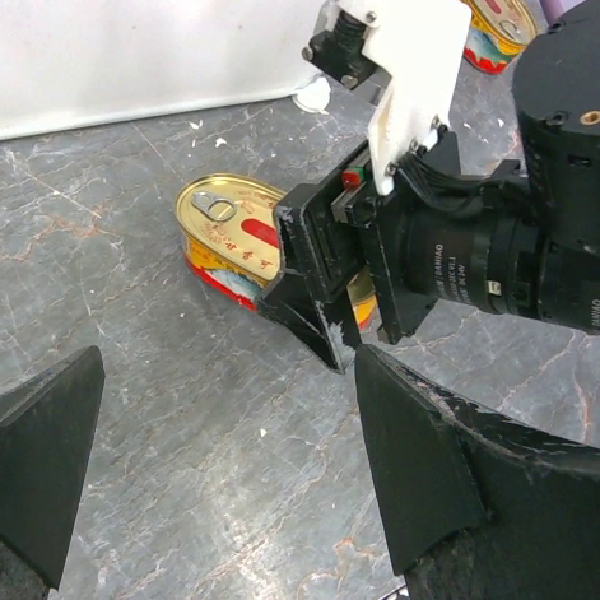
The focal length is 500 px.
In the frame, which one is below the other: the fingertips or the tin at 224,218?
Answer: the fingertips
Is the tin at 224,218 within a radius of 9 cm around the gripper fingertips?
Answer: no
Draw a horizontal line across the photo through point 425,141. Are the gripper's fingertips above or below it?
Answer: below
